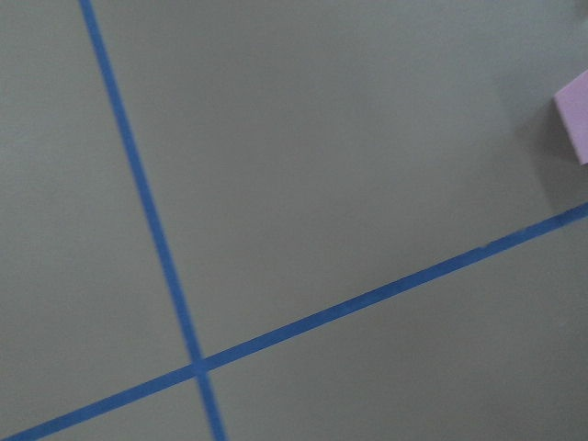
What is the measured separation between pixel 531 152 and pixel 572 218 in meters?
0.060

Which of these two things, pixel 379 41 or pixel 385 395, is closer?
pixel 385 395

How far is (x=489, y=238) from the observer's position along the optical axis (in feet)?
1.093

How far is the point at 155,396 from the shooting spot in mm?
334

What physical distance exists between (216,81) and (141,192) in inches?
4.41

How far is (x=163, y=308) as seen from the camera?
13.45 inches

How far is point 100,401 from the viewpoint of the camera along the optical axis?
1.100 feet

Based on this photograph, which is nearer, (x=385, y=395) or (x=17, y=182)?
(x=385, y=395)

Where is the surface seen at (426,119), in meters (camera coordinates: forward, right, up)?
(0.347, 0.107, 0.084)

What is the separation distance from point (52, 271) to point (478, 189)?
35.0 cm

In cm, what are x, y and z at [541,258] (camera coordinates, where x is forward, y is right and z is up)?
(32.9, 19.0, -2.7)

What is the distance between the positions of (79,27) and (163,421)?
33.9cm

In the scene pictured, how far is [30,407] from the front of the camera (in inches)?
13.31

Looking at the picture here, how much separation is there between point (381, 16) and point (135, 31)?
8.30 inches

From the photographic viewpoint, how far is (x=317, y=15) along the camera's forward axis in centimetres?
36.1

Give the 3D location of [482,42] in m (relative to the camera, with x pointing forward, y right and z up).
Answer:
(0.351, 0.155, 0.148)

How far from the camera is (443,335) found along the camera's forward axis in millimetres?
327

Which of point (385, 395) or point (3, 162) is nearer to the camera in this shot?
point (385, 395)

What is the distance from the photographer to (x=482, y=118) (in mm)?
344

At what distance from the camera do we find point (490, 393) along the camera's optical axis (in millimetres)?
320

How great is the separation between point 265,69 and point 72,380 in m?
0.298
